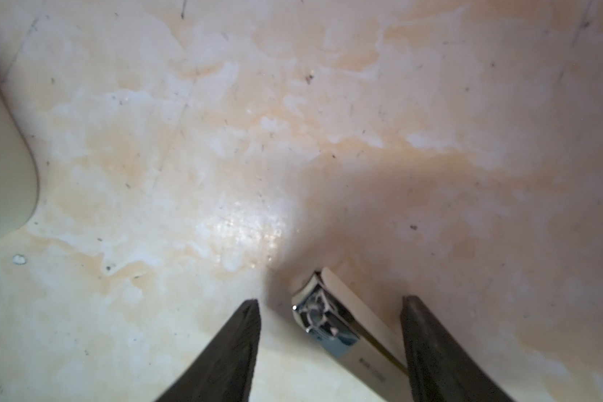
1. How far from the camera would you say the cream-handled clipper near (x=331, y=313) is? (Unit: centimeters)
9.0 cm
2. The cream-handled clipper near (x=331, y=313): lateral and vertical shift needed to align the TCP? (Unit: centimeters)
right by 0.2 cm; up by 0.8 cm
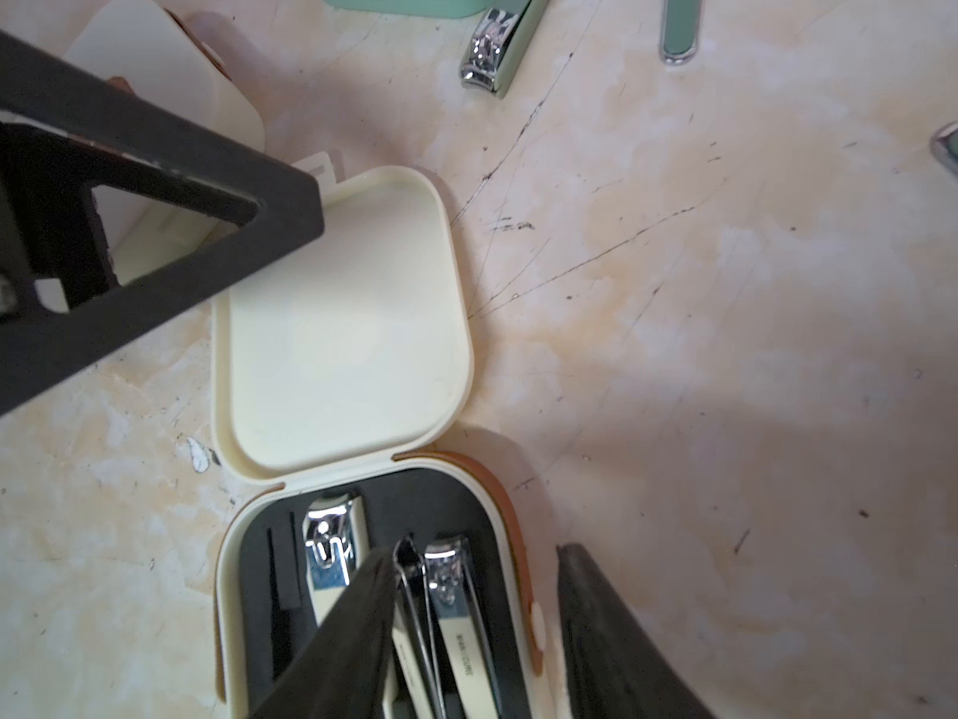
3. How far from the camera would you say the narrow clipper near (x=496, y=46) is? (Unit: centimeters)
16.1 cm
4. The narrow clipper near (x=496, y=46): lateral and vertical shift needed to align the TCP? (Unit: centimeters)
right by 1.0 cm; up by 11.9 cm
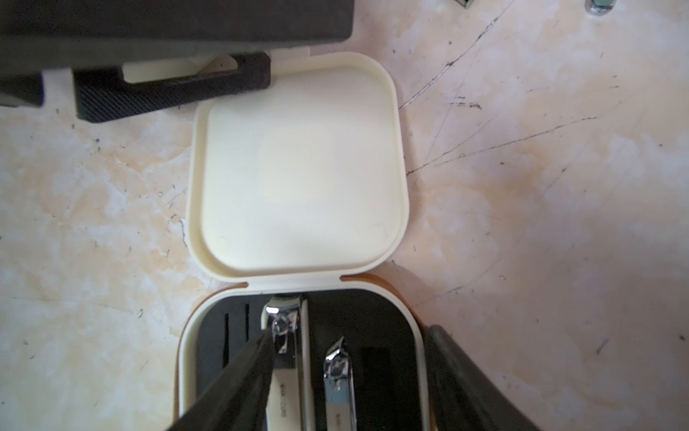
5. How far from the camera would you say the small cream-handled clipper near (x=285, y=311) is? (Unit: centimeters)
11.3 cm
